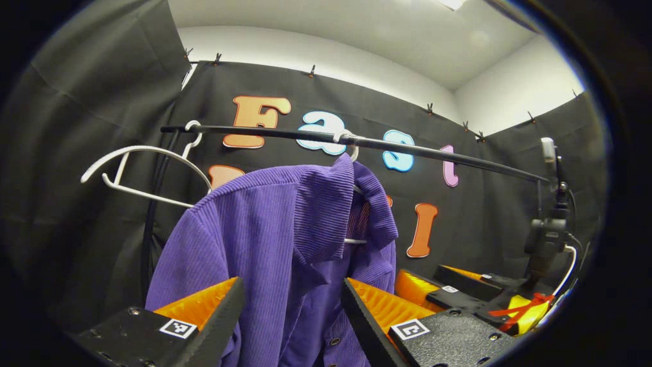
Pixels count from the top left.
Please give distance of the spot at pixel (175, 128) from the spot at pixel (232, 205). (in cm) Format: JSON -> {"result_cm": 30.4}
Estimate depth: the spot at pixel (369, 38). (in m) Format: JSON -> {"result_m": 1.422}
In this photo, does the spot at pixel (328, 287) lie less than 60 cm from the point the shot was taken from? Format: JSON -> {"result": true}
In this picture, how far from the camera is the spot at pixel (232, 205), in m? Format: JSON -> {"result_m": 0.187}
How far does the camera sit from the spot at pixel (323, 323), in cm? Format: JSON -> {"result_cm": 26.1}
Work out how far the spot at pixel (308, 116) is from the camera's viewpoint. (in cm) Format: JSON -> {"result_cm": 88.5}
